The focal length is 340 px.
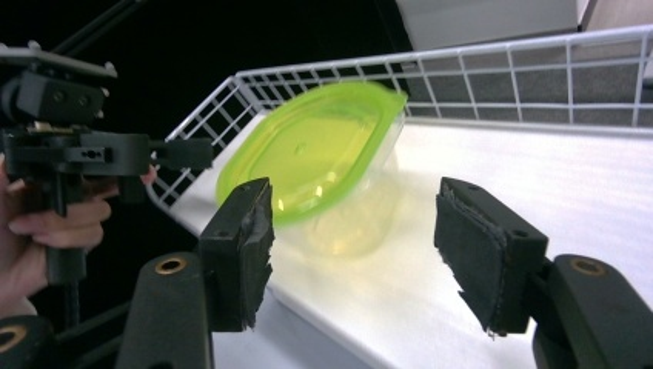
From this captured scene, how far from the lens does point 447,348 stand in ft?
1.02

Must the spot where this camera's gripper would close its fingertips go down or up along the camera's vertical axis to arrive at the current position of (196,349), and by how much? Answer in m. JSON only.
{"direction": "down", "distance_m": 0.018}

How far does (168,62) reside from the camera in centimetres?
97.9

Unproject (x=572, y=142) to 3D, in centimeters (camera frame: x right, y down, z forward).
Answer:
(29.0, -4.9, 39.1)

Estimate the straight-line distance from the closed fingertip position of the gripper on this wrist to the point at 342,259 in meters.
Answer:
0.34

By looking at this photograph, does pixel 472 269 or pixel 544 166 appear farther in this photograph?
pixel 544 166

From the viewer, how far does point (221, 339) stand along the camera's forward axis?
46.1cm

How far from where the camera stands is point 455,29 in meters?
1.76

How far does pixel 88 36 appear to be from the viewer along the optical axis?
2.729 ft

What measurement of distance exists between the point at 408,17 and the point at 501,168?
5.511 feet

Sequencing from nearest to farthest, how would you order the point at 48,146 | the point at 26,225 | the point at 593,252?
the point at 48,146 < the point at 26,225 < the point at 593,252

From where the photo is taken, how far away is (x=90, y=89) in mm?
257

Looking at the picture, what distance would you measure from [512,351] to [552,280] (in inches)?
10.93

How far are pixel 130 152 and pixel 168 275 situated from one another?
0.14 m

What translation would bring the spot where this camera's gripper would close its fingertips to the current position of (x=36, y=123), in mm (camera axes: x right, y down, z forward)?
(-206, -48, 114)

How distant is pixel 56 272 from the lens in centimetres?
25.2

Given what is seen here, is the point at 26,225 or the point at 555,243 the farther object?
the point at 555,243

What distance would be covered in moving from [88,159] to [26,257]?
141 mm

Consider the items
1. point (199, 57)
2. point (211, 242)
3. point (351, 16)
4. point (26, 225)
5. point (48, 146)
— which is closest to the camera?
point (211, 242)

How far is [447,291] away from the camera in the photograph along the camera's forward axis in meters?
0.34

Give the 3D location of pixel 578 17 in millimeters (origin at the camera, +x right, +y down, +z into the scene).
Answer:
(1105, -730, 1455)

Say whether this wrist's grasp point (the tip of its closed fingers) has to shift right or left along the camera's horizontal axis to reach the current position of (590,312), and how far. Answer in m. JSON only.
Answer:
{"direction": "right", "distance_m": 0.034}

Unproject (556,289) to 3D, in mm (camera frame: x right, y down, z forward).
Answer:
(44, 20, 63)

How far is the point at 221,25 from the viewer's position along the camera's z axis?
1.06m

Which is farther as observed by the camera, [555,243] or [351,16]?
[351,16]

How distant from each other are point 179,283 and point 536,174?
1.388ft

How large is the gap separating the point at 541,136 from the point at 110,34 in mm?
1000
